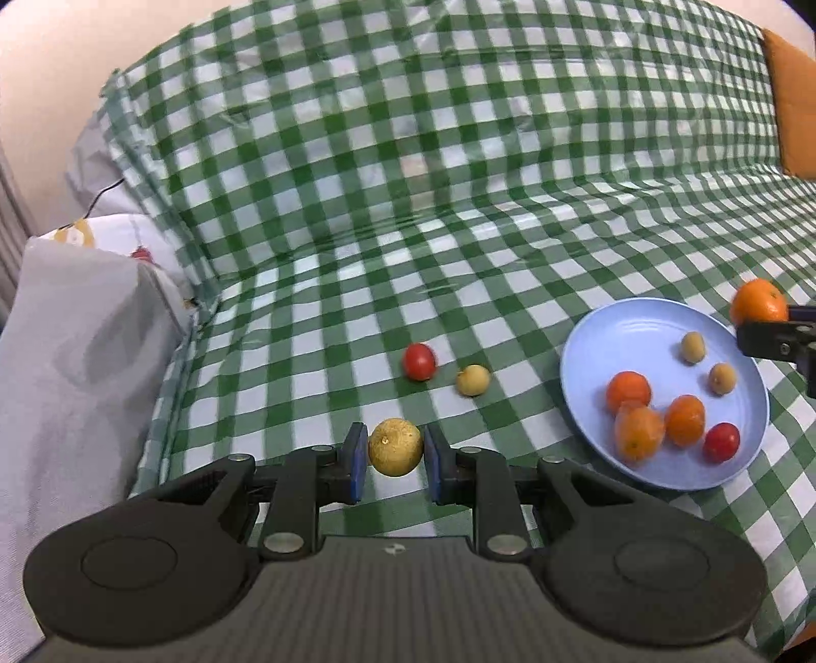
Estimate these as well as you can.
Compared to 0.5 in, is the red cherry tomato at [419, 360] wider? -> Yes.
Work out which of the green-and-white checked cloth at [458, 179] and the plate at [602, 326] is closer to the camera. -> The plate.
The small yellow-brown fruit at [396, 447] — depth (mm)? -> 132 mm.
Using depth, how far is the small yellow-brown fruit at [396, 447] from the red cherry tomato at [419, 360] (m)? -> 0.201 m.
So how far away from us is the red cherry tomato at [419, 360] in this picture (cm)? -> 33.1 cm.
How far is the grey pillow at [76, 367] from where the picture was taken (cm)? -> 24.7 cm.
